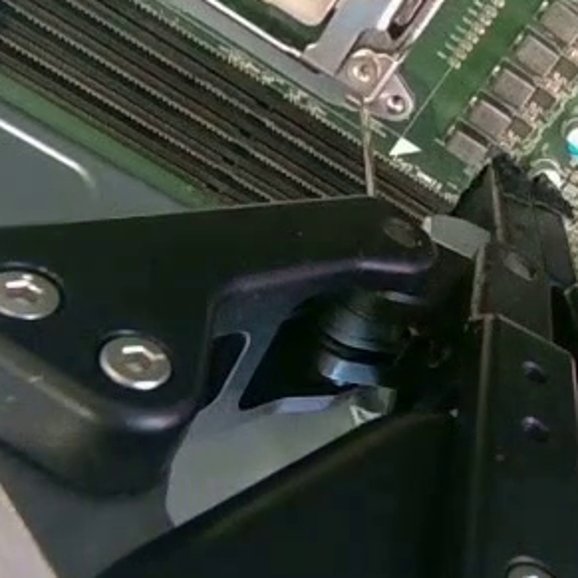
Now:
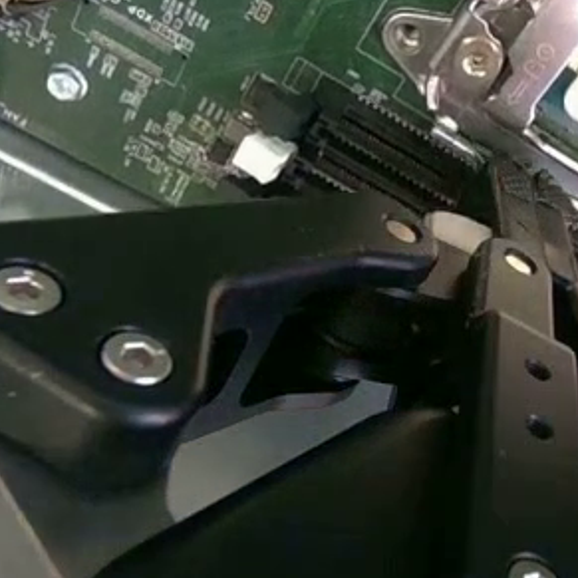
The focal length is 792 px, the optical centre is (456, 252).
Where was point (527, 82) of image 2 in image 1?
out of view
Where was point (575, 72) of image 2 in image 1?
out of view
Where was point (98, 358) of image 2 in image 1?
on the gripper
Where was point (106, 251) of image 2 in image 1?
on the gripper
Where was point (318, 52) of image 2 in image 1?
out of view
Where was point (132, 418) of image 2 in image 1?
on the gripper
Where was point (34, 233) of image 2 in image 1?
on the gripper
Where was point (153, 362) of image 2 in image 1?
on the gripper
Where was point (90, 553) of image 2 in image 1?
on the gripper
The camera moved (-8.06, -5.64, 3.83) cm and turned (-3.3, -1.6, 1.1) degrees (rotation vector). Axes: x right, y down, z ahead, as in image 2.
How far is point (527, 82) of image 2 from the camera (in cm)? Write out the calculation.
In image 1: out of view, so can't triangulate
Depth by eye ≈ 14.3 cm
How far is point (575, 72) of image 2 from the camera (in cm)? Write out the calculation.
In image 1: out of view, so can't triangulate
Depth by eye ≈ 14.3 cm
